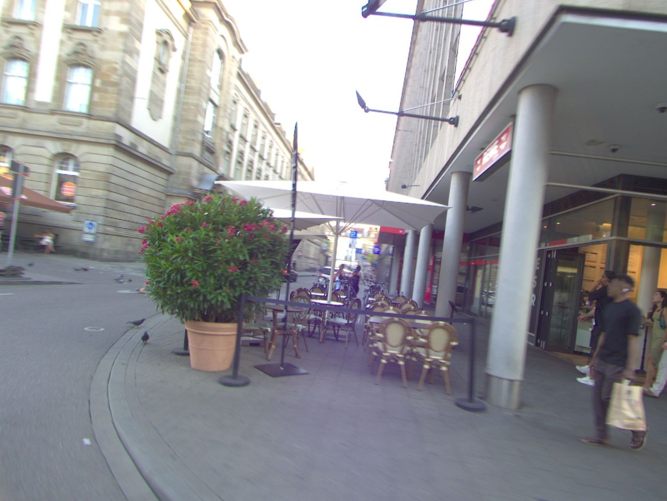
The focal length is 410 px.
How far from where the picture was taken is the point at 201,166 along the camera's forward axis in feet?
102

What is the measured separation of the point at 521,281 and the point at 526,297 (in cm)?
19

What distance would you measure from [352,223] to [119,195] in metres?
20.0

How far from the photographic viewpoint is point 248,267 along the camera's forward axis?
5.17 metres

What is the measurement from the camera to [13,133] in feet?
77.7

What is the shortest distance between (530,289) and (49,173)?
26613 mm

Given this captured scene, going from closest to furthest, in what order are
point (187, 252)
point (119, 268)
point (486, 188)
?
point (187, 252) < point (486, 188) < point (119, 268)

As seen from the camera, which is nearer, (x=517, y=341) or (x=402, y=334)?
(x=517, y=341)

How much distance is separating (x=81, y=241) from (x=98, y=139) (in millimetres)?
5475

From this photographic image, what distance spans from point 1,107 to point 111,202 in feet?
24.6

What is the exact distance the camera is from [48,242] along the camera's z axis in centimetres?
2121

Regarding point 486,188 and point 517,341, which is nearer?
point 517,341

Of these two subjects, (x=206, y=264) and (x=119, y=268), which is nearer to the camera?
(x=206, y=264)

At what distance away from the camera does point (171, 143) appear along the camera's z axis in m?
29.5

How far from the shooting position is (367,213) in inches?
399

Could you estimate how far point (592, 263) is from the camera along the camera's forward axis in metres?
13.2

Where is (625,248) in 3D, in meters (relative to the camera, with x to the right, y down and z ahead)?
(5.67, -0.04, 7.82)

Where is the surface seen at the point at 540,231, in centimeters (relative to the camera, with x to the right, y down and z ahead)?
(257, -22, 503)

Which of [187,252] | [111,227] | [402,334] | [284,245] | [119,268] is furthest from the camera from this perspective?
[111,227]

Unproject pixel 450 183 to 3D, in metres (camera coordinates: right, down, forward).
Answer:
(3.06, -1.65, 10.67)

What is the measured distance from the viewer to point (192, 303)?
15.2ft

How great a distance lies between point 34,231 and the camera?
23.2 m

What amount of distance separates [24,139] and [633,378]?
29.2 meters
